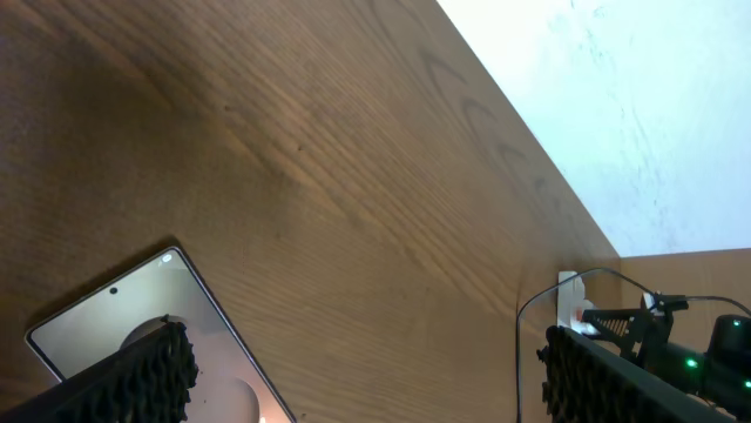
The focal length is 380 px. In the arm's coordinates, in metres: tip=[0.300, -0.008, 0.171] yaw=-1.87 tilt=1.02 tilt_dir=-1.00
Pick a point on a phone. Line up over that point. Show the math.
Phone: pixel (115, 315)
Where the gripper would land: (145, 323)
Offset right in the picture ≈ -0.016 m
Offset up in the picture ≈ 0.004 m
Picture right, in the arm's axes = (cos(yaw), sin(yaw)) = (cos(-1.87), sin(-1.87)) = (-0.295, -0.956)
Picture up, in the arm's axes = (-sin(yaw), cos(yaw)) = (0.956, -0.295)
Move = offset right × picture right + offset up × picture up = -0.016 × (-0.295, -0.956) + 0.004 × (0.956, -0.295) = (0.009, 0.014) m
Goal = tip + move = (0.300, -0.008) + (0.009, 0.014) = (0.309, 0.006) m
Length of the move = √(0.009² + 0.014²) = 0.017 m
Already lined up (within 0.02 m)? 0.017 < 0.02, so yes
